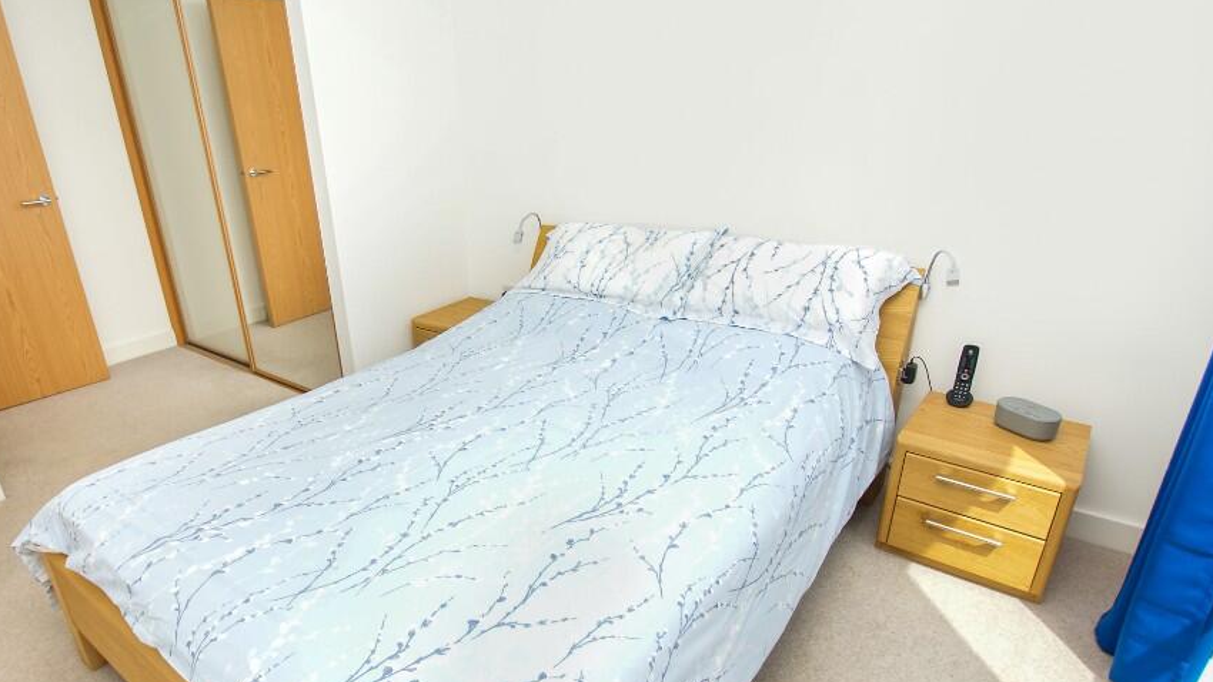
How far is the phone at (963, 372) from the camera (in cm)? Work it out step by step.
Opposite edges: (967, 344), (958, 407)
Physical size across the view ≈ 22.9 cm
Size in the image = √((967 − 958)² + (407 − 344)²) = 64 px
Focal length ≈ 610 px
Distance from the camera = focal length × physical size ÷ size in the image = 610 × 22.9 ÷ 64 = 218.3 cm
